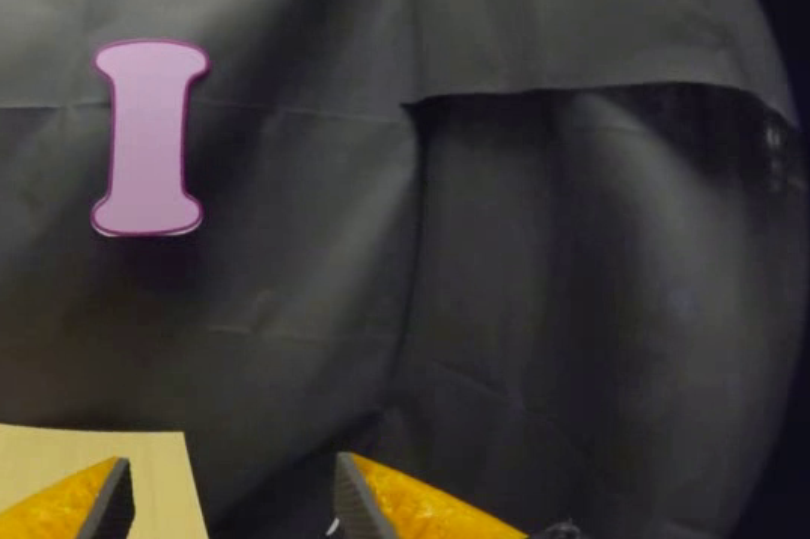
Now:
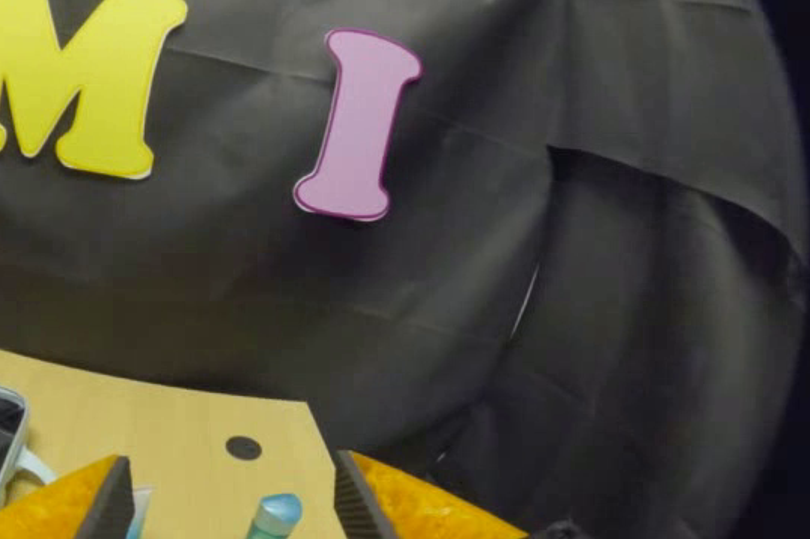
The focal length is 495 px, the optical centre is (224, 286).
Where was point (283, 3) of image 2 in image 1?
[68, 36]
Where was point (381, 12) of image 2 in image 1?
[164, 16]
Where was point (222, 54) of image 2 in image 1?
[14, 102]
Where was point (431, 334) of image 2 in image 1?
[307, 341]
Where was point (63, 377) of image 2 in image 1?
out of view
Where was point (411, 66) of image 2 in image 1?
[195, 62]
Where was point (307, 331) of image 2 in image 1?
[165, 357]
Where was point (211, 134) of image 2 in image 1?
[12, 180]
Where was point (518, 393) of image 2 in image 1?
[430, 389]
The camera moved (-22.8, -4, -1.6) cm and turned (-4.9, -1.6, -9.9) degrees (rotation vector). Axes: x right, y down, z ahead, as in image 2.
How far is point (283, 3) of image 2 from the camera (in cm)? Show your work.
In image 1: (68, 36)
Lens distortion: too large to triangulate
Depth ≈ 61.8 cm
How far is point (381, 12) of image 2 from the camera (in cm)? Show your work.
In image 1: (164, 16)
Lens distortion: too large to triangulate
Depth ≈ 62.9 cm
